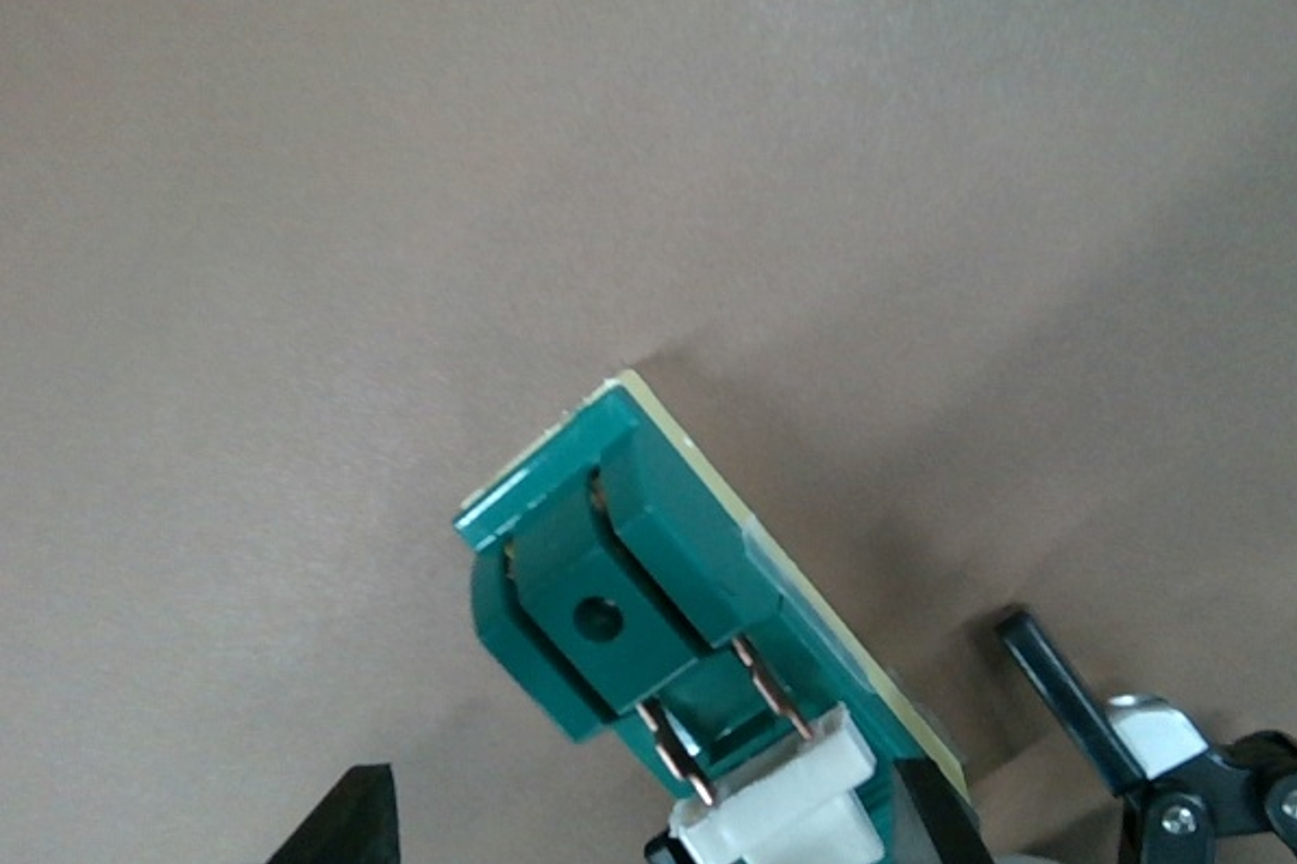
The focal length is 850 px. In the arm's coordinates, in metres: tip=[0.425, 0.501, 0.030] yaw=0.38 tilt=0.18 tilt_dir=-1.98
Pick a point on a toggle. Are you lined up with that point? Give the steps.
Toggle: at (784, 823)
Spot straight below the gripper: (647, 770)
Error right in the image ≈ 0.027 m
Error up in the image ≈ 0.000 m
Image right, in the arm's axes = (cos(yaw), sin(yaw)) = (cos(0.38), sin(0.38)) = (0.929, 0.371)
Image up, in the arm's axes = (-sin(yaw), cos(yaw)) = (-0.371, 0.929)
Move = error right × image right + error up × image up = 0.027 × (0.929, 0.371) + 0.000 × (-0.371, 0.929) = (0.025, 0.010) m
New position = tip + move = (0.425, 0.501) + (0.025, 0.010) = (0.450, 0.511) m
Distance to move = √(0.025² + 0.010²) = 0.027 m
Lined up (within 0.02 m)? 0.027 ≥ 0.02, so no
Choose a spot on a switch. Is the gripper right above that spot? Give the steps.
Switch: at (653, 575)
Spot straight below the gripper: (647, 770)
Error right in the image ≈ 0.005 m
Error up in the image ≈ 0.047 m
Image right, in the arm's axes = (cos(yaw), sin(yaw)) = (cos(0.38), sin(0.38)) = (0.929, 0.371)
Image up, in the arm's axes = (-sin(yaw), cos(yaw)) = (-0.371, 0.929)
Move = error right × image right + error up × image up = 0.005 × (0.929, 0.371) + 0.047 × (-0.371, 0.929) = (-0.013, 0.046) m
New position = tip + move = (0.425, 0.501) + (-0.013, 0.046) = (0.412, 0.547) m
Distance to move = √((-0.013)² + 0.046²) = 0.048 m
Lined up (within 0.02 m)? 0.048 ≥ 0.02, so no
